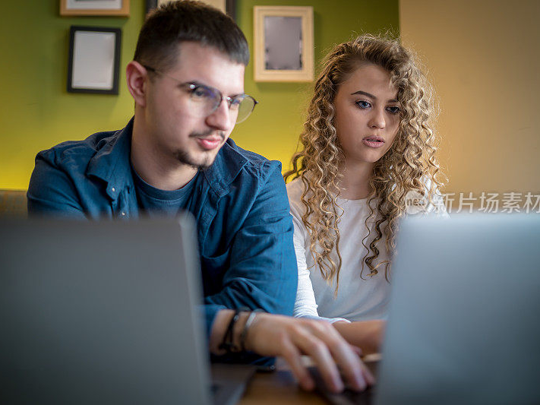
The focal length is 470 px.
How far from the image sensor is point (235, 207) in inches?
44.4

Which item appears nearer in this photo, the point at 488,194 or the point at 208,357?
the point at 208,357

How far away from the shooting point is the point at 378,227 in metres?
1.56

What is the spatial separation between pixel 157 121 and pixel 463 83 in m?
1.59

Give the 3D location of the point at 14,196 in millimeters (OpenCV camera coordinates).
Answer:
(-1201, -29, 2231)

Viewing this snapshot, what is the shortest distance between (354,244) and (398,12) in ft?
6.21

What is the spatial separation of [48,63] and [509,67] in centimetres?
240

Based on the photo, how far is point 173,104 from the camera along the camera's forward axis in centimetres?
106

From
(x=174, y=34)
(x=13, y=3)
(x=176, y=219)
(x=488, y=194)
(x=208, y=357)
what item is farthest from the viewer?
(x=13, y=3)

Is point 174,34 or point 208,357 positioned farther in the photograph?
point 174,34

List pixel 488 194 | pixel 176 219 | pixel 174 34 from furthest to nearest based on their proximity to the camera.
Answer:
pixel 488 194 > pixel 174 34 > pixel 176 219

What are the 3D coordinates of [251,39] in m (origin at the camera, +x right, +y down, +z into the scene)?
(-0.11, -0.94, 2.75)

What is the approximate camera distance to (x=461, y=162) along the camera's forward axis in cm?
215

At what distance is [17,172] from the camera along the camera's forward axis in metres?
2.73

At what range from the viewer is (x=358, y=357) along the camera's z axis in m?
0.65

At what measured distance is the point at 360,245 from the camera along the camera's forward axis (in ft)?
5.12

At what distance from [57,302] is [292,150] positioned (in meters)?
2.48

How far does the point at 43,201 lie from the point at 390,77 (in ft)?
3.70

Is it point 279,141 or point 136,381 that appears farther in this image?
point 279,141

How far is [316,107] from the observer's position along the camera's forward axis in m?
1.72

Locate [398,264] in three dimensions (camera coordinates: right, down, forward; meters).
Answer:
(0.12, 0.06, 0.46)

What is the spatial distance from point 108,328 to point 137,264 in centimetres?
7

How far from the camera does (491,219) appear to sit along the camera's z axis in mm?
471
